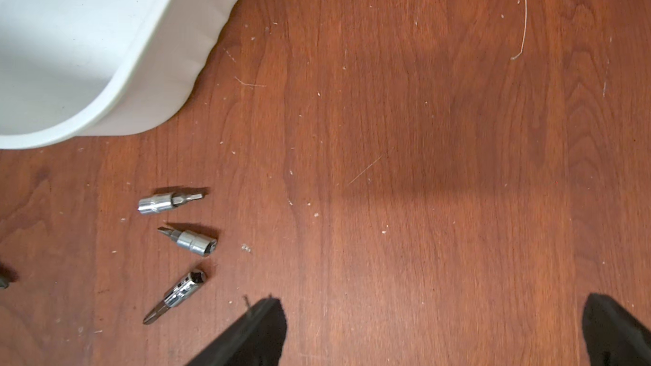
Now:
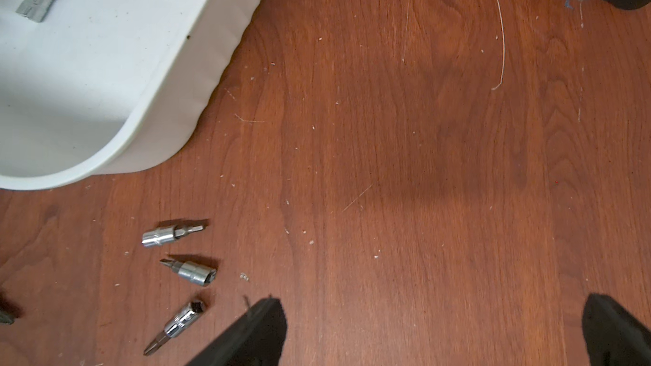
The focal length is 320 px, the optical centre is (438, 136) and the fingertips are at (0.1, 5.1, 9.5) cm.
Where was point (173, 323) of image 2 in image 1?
[172, 292]
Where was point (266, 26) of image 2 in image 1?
out of view
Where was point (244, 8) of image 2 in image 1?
out of view
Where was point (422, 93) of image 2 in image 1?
[436, 61]
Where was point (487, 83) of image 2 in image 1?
[506, 51]
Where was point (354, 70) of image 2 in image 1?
[363, 33]
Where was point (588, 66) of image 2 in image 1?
[616, 36]
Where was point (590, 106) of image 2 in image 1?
[616, 80]
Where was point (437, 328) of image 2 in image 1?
[446, 307]
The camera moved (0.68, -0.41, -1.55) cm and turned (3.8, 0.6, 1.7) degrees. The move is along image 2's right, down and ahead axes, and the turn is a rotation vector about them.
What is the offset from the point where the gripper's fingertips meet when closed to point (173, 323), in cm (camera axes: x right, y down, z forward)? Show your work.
In image 1: (172, 292)
Lens distortion: small
Without the rotation = (172, 292) rotated by (-3.8, -0.6, -1.7) degrees = (162, 329)
Disparity in x = 162 - 173 = -11 px
Pixels from centre = 162 - 438 = -276 px
Depth = (focal length × move right - pixels from centre × move ahead) / disparity = (320 × 0.68 - (-276) × (-1.55)) / (-11) = (217.6 - 427.8) / (-11) = -210.2 / (-11) = 19.1 cm
Right of the camera ≈ -15.9 cm
Down from the camera ≈ 10.4 cm
Offset = (right, down, depth) - fingertips = (-15.9, 10.4, 19.1) - (0.1, 5.1, 9.5) = (-16.0, 5.3, 9.6) cm
Would the fingertips close on that exact spot? no
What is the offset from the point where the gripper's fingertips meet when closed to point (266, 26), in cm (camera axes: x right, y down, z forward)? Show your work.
In image 1: out of view, so can't triangulate
Depth by eye ≈ 23.4 cm
Right of the camera ≈ -12.6 cm
Down from the camera ≈ -7.5 cm
Offset = (right, down, depth) - fingertips = (-12.6, -7.5, 23.4) - (0.1, 5.1, 9.5) = (-12.7, -12.6, 13.9) cm
Would the fingertips close on that exact spot? no
